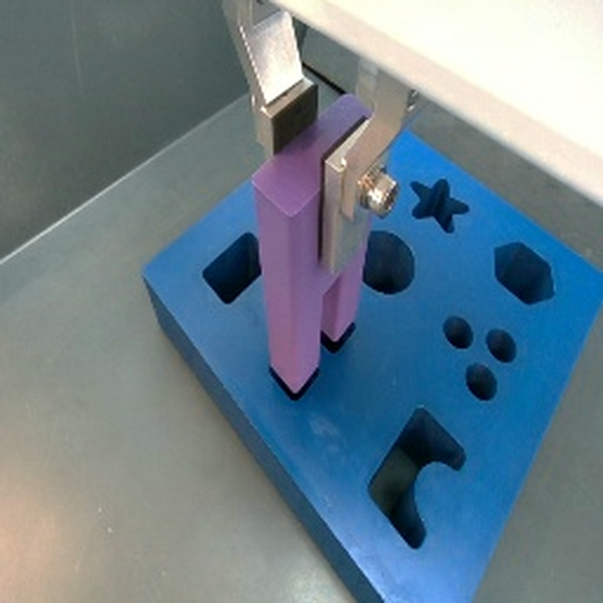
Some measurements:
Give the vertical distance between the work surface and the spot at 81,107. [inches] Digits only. 2.2
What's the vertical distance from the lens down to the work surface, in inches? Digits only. 9.5
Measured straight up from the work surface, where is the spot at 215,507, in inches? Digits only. 0.0
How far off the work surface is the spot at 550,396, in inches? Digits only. 1.9
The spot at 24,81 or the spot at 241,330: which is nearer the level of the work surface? spot at 241,330
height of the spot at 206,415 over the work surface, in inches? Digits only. 0.0
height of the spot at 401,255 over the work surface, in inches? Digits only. 1.6
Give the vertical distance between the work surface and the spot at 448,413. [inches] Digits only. 1.9
